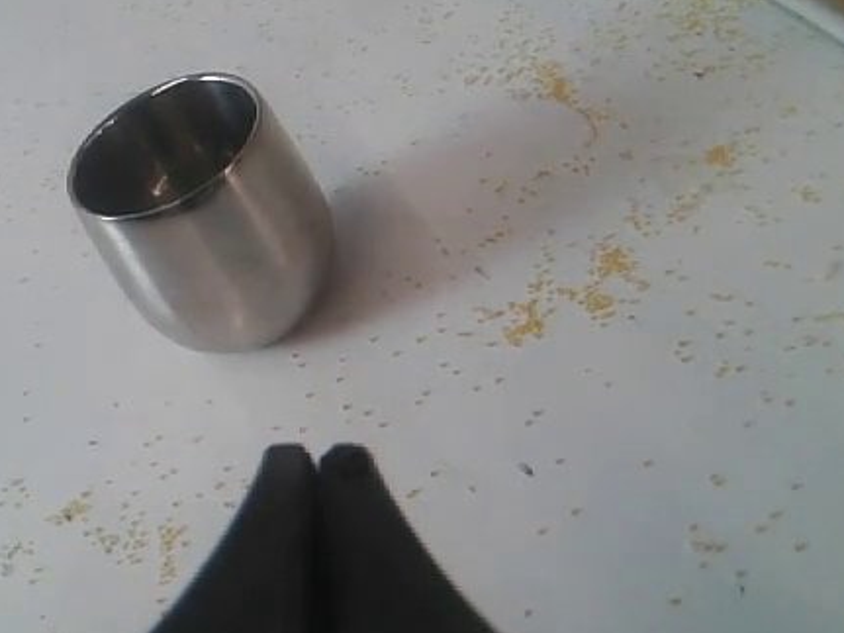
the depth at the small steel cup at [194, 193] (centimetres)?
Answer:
Approximately 27.6 centimetres.
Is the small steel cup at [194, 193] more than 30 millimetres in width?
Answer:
Yes.
